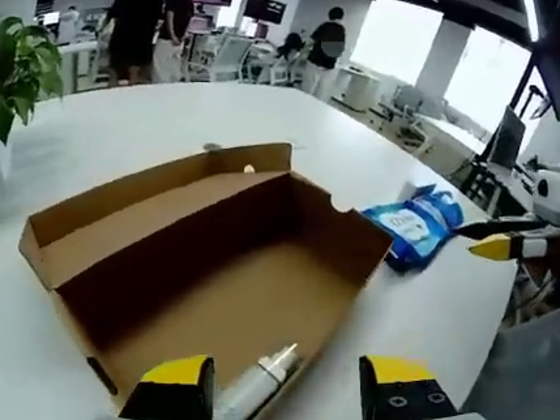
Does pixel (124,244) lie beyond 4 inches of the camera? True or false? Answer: true
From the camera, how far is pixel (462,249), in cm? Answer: about 48.2 centimetres
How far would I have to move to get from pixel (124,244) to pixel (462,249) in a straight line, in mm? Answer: about 584 millimetres
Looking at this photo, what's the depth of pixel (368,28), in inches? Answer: about 184.2 inches
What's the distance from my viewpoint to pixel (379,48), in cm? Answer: about 465.1 centimetres
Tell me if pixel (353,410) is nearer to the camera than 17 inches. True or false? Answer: true
